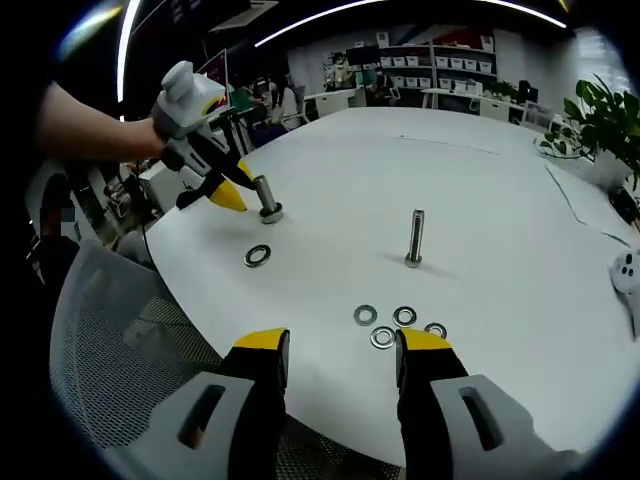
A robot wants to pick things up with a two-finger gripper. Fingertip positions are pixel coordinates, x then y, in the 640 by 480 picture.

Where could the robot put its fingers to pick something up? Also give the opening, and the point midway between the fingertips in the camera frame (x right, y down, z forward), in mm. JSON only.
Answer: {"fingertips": [[392, 230], [441, 251]], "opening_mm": 50, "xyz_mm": [73, 1, 177]}

